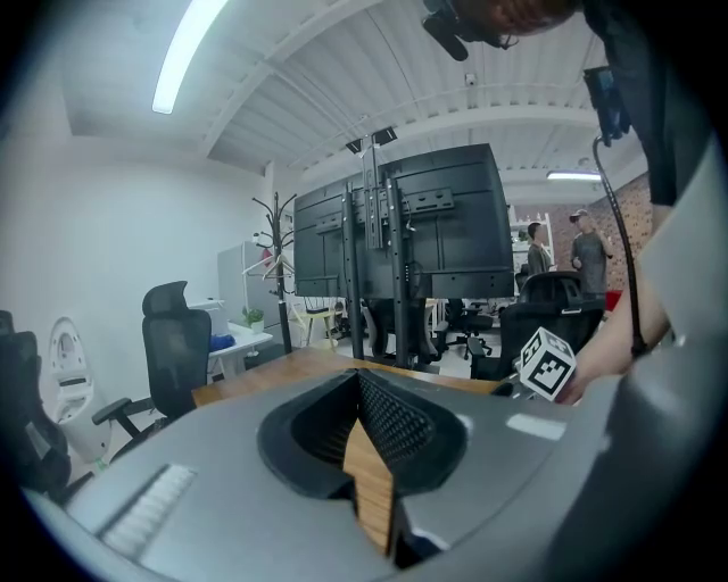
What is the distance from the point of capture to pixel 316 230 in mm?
875

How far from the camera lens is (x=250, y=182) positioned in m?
2.067

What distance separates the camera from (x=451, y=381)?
501 millimetres

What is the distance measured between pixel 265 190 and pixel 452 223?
2760mm

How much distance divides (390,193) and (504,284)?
0.572m

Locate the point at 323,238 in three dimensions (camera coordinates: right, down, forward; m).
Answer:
(-0.237, -0.296, 0.964)

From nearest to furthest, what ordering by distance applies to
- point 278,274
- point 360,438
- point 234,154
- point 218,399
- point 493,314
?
point 360,438 < point 218,399 < point 278,274 < point 234,154 < point 493,314

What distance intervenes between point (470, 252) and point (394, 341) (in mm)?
878

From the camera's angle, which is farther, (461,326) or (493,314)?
(493,314)

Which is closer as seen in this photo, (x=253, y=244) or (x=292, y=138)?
(x=253, y=244)

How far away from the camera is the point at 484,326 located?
2.177 meters

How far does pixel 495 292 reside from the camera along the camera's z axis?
568 millimetres

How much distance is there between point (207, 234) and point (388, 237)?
2.176m

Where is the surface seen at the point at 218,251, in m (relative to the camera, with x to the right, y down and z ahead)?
(-1.756, -0.448, 1.689)

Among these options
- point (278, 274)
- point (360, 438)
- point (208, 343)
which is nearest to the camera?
point (360, 438)

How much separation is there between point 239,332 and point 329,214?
106.6 cm

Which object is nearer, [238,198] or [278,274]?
[278,274]

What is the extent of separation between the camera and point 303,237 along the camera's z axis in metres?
1.049

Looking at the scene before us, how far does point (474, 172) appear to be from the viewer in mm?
578

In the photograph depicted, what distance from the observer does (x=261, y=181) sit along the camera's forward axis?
2.215 metres

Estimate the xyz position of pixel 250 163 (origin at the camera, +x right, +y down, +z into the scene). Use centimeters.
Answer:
(-176.7, -196.2, 202.8)

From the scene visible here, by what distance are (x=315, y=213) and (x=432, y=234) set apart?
713 millimetres

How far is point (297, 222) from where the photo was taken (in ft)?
3.542
